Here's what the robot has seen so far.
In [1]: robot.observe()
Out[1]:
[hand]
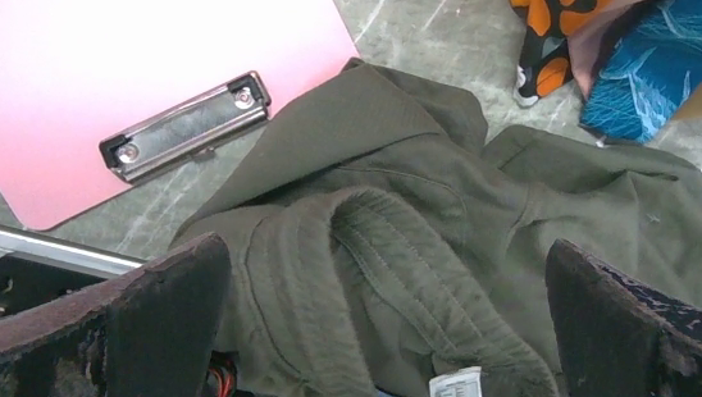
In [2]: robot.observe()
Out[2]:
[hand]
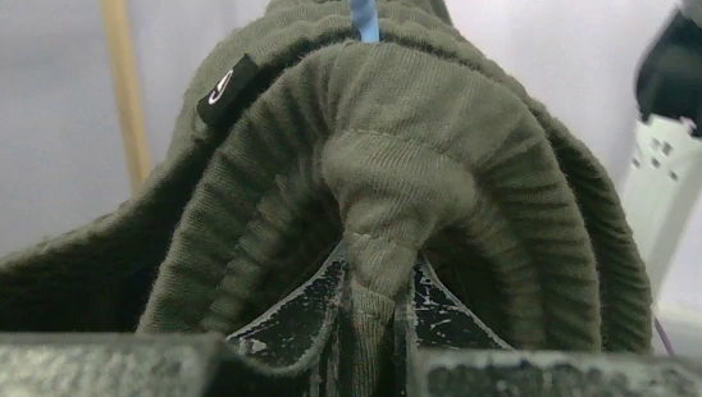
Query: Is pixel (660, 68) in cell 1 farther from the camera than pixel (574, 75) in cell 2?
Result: nope
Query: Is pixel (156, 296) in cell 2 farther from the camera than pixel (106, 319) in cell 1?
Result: yep
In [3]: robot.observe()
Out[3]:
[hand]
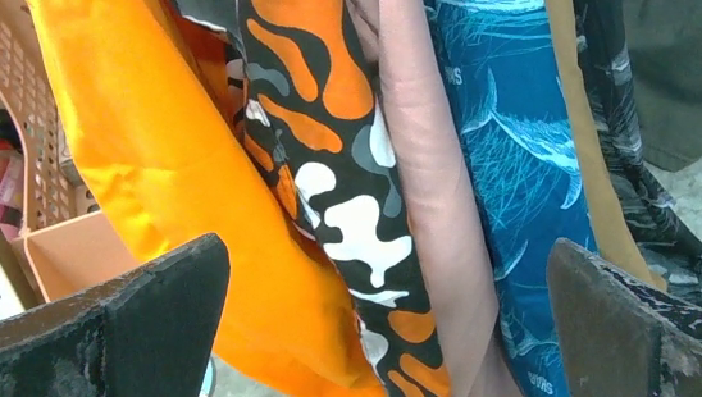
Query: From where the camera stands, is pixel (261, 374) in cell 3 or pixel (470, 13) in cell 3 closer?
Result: pixel (470, 13) in cell 3
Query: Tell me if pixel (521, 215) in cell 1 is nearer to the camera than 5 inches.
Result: nope
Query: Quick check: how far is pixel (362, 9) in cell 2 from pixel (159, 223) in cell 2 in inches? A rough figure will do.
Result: 3 inches
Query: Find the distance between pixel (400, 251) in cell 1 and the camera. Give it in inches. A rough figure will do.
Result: 11 inches
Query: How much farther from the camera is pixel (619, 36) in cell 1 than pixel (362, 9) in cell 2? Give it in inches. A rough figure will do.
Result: 7 inches
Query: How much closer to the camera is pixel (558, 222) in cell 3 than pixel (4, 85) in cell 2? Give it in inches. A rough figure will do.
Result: 19 inches
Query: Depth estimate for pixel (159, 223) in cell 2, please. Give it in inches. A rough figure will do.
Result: 5 inches
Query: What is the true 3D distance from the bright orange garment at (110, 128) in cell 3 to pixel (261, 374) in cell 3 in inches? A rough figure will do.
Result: 7 inches
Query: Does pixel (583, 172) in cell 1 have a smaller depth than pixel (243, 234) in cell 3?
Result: nope
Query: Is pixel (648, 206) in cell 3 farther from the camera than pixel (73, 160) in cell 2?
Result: nope
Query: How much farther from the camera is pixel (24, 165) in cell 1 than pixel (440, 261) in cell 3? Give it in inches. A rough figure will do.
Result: 2 inches
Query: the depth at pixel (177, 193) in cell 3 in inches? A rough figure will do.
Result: 10 inches
